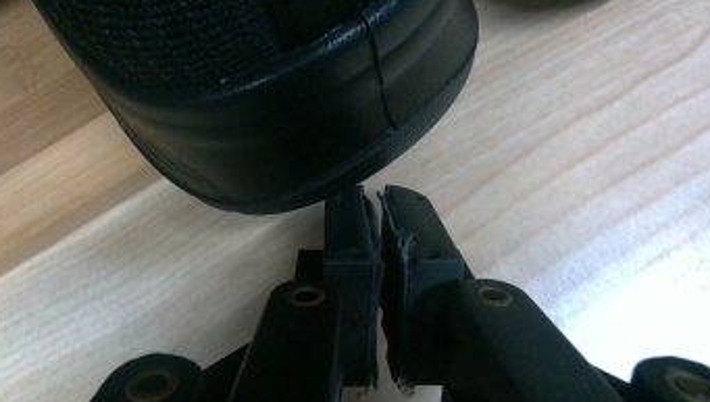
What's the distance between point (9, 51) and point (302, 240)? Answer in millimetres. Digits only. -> 108
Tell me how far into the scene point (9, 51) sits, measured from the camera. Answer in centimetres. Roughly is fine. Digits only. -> 13
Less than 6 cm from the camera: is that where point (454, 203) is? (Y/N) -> N.
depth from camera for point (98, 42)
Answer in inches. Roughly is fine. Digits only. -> 3
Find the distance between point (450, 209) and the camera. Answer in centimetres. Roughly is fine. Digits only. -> 12
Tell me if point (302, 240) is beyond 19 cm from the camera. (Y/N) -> N.
